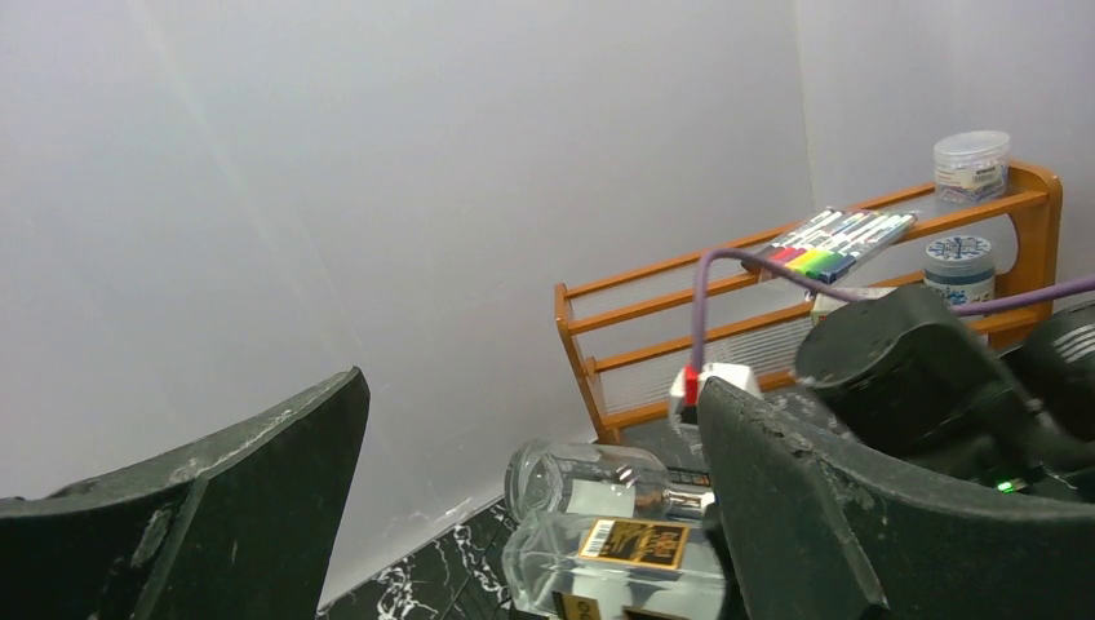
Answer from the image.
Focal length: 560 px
How far does the rack @ 1028,206 sit from the black-and-gold label @ 644,543? Reply in plain English.
49.4 cm or so.
As seen in the photo, which lies farther from the camera: the black-and-gold label @ 644,543 or the rack @ 1028,206? Reply in plain English.
That would be the rack.
wondering how long the black-and-gold label @ 644,543 is
Reply in plain English.
Around 7.1 cm long.
